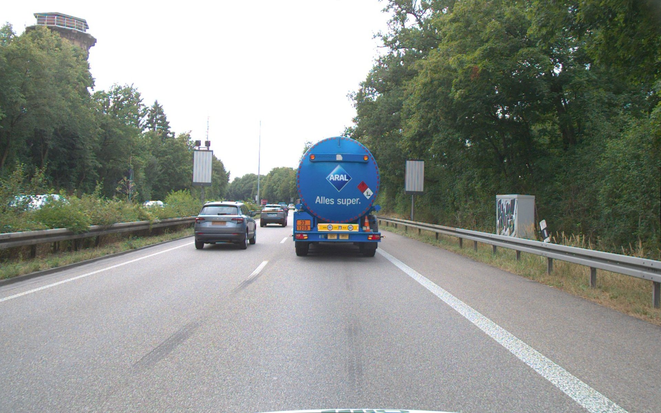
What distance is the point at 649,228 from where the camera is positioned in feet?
47.6

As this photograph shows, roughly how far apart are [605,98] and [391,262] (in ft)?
39.6

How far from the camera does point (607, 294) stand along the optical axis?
9.64m

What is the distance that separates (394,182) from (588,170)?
3962 centimetres

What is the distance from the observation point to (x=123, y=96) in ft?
209

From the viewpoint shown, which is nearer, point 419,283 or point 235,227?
point 419,283

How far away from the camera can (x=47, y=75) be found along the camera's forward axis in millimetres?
43336

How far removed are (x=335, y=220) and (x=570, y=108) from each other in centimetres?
971

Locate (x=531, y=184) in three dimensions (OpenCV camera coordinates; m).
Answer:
(8.32, -0.74, 23.68)

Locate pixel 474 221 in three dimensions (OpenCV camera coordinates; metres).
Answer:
(7.70, 0.98, 30.76)

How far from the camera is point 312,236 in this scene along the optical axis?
1475cm

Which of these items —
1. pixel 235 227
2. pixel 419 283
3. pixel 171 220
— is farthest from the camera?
pixel 171 220

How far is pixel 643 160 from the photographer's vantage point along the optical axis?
48.5ft

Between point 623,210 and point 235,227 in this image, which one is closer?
point 623,210

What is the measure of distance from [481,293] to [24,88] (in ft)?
142

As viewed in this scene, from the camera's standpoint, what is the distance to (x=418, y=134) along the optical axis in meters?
26.6

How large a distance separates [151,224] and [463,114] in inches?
509

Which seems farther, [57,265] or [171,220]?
[171,220]

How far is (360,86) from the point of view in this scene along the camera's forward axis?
144 ft

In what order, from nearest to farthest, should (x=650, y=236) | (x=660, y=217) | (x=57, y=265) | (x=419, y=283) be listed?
(x=419, y=283), (x=57, y=265), (x=650, y=236), (x=660, y=217)

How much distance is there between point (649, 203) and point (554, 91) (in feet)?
20.1

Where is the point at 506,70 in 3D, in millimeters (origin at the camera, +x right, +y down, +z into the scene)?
(5746, -4241, 18688)

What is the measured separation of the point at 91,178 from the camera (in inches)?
2452
